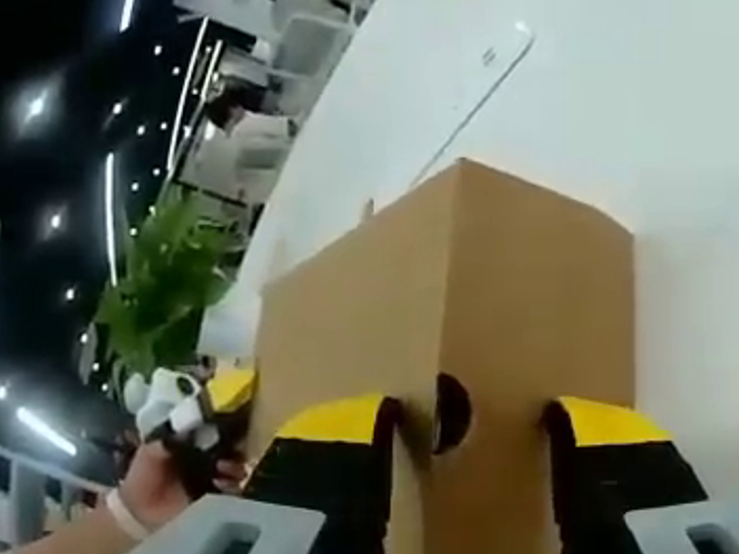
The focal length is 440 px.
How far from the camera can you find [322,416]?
0.347 feet

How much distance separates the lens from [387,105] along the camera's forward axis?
499mm

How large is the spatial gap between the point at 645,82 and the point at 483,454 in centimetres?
18.2

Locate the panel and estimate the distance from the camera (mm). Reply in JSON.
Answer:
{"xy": [475, 82], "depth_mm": 318}

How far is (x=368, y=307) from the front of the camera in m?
0.15

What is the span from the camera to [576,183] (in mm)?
201

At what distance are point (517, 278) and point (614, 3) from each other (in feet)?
0.64

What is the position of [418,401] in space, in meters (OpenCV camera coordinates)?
(0.012, 0.032, 0.110)

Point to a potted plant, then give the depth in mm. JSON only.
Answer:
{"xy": [173, 278], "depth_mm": 700}

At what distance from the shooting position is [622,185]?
17.3cm

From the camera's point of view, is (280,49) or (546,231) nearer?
(546,231)

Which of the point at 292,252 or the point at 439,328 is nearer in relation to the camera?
the point at 439,328

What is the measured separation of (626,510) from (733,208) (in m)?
0.12

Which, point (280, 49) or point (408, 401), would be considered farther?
point (280, 49)

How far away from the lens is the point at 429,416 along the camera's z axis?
104 mm

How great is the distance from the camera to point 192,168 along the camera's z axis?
5884mm

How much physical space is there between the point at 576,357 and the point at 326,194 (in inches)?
22.28

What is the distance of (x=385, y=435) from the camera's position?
0.10m

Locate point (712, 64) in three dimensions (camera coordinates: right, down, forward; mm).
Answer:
(144, -87, 128)
